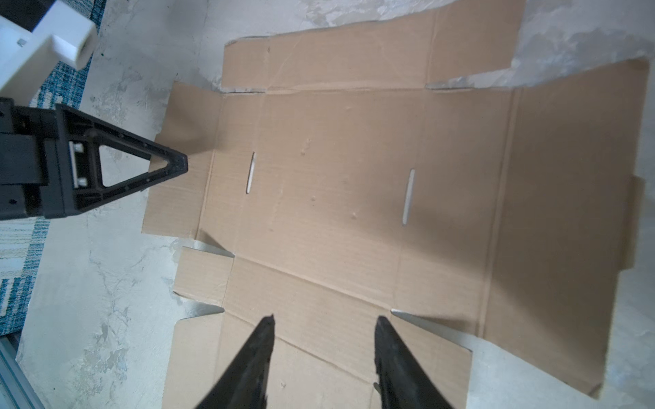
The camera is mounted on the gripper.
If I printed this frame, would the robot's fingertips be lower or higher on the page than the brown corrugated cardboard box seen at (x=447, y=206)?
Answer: lower
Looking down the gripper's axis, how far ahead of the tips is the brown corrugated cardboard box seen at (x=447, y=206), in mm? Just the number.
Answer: 77
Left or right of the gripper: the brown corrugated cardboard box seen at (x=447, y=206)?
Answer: right
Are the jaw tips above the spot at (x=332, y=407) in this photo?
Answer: yes
